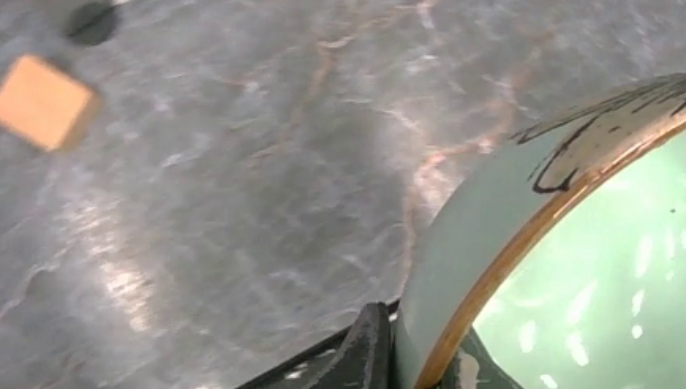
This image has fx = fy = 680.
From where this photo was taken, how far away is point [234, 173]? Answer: Roughly 29.0 cm.
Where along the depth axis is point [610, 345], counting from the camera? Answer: Roughly 16.0 cm.
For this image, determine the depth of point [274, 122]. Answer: Roughly 29.2 cm.
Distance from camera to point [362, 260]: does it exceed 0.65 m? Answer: Nope.
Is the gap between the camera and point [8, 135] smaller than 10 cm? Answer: Nope.
